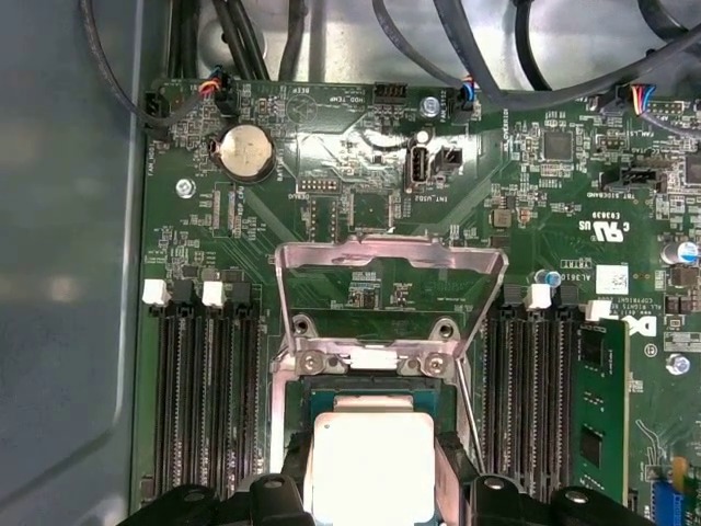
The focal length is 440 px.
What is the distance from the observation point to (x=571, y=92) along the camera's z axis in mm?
165

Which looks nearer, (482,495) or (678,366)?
(482,495)

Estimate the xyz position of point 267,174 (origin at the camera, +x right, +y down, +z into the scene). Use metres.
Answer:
(-0.031, -0.036, 0.168)

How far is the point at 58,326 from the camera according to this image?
12.2cm

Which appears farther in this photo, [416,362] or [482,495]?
[416,362]

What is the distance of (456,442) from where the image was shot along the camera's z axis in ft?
0.460

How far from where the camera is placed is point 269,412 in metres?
0.164

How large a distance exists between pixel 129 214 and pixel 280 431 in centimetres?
9.9

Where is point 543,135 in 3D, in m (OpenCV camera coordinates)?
(0.078, -0.053, 0.172)

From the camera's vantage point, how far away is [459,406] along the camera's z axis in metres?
0.165

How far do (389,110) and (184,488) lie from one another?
14.4cm

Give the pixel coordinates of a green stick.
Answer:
(598, 423)

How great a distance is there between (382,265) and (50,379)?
0.369 ft

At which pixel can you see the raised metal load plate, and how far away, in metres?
(388, 270), 0.168 metres

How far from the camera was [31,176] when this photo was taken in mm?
109

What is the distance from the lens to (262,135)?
16.3cm

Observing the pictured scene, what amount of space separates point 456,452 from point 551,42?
0.566 ft

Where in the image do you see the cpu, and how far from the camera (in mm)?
[372, 443], 151 mm

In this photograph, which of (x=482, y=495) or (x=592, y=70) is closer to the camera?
(x=482, y=495)

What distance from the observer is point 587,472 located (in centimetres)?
15.3
